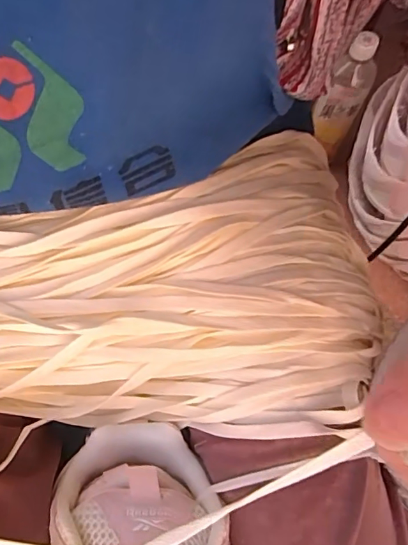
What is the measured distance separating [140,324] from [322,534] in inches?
5.61

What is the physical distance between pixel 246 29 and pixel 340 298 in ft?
0.505

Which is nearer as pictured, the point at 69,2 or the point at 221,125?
the point at 69,2

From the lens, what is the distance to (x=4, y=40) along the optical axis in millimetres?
199

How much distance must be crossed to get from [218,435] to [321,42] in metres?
0.207

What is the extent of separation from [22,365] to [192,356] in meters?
0.097

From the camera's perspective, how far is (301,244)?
0.989 ft

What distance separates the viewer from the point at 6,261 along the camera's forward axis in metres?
0.257

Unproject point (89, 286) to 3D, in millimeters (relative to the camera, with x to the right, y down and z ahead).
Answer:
(-68, 9, 269)

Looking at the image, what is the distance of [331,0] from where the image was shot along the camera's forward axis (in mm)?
235

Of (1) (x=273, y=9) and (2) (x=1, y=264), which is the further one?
(2) (x=1, y=264)

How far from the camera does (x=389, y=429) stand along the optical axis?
0.139 metres

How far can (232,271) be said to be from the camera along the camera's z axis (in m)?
0.281

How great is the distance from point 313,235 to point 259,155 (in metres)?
0.060

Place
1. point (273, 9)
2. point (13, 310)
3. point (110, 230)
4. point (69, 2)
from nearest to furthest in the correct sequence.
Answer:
1. point (69, 2)
2. point (273, 9)
3. point (13, 310)
4. point (110, 230)

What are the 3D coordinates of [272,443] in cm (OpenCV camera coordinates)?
(3.7, 9.6, 25.8)

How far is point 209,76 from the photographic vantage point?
24.4cm

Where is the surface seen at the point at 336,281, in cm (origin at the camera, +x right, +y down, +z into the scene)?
(7.6, 0.8, 30.2)

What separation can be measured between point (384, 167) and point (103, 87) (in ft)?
1.631

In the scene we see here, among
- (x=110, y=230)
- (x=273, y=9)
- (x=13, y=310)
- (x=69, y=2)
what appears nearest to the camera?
(x=69, y=2)

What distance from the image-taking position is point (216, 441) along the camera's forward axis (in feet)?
0.888

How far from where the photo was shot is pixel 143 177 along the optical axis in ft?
0.874

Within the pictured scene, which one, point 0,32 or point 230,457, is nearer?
point 0,32
